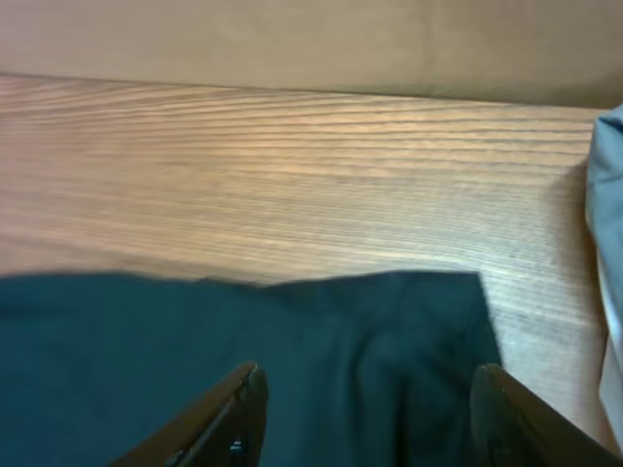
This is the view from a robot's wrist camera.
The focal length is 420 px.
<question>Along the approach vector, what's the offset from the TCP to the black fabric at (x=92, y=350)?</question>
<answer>18.2cm along the approach axis.</answer>
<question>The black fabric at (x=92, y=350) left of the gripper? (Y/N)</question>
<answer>Y</answer>
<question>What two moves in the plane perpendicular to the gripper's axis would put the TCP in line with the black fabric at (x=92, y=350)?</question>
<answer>Move 21.4cm left and 14.7cm down.</answer>
